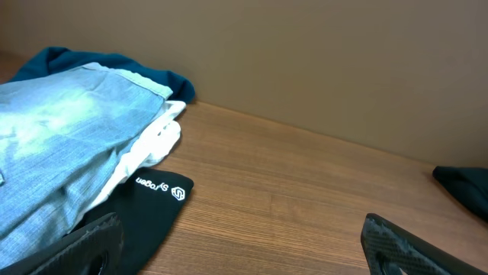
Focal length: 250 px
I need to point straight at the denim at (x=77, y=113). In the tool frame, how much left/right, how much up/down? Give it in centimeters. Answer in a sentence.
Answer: Aligning the claw with the denim at (x=77, y=113) in the gripper's frame takes 23.4 cm to the left and 4.8 cm down.
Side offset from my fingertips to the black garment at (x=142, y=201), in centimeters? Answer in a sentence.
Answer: The left-right offset of the black garment at (x=142, y=201) with respect to the end effector is 12.4 cm to the left.
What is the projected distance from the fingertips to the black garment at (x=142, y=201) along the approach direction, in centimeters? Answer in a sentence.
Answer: Moving straight along its axis, the tool tip reaches the level of the black garment at (x=142, y=201) after 16.5 cm.
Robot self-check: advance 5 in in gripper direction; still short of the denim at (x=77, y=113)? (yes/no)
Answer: Yes.
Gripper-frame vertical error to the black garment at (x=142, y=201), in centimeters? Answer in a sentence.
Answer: The up/down move of the end effector in its own frame that lines it up with the black garment at (x=142, y=201) is 12.9 cm down.
